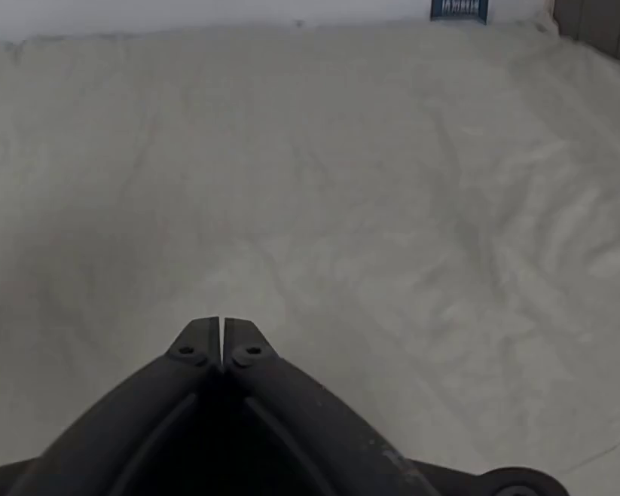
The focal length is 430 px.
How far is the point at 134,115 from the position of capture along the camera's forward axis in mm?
600

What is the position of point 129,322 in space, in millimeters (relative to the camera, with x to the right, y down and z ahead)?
(-150, 69, 346)

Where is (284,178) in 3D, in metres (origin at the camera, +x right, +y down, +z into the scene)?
(-0.029, -0.081, 0.495)

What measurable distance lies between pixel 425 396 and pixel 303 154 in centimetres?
32.9

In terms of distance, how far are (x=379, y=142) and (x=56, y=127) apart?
0.489 meters

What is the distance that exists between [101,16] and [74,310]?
102.5cm

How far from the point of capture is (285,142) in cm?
55.1

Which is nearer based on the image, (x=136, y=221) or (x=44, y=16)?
(x=136, y=221)

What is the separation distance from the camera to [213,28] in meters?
0.946

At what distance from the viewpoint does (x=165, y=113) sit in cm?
60.6

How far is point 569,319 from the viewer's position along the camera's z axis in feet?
1.168

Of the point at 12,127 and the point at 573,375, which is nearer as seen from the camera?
the point at 573,375

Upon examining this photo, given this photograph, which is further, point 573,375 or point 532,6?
point 532,6

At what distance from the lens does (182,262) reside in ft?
1.307

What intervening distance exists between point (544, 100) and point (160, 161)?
2.022 feet

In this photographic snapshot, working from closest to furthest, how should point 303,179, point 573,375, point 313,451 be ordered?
point 313,451 → point 573,375 → point 303,179

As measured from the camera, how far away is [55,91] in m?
0.665

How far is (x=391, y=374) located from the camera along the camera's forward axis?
331 millimetres

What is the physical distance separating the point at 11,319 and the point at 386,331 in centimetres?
32.9

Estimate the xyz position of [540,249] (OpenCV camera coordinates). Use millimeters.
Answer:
(239, 14, 413)

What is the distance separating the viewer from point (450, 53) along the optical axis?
2.595 ft

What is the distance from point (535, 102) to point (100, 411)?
2.439 ft

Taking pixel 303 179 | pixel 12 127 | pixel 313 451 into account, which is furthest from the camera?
pixel 12 127
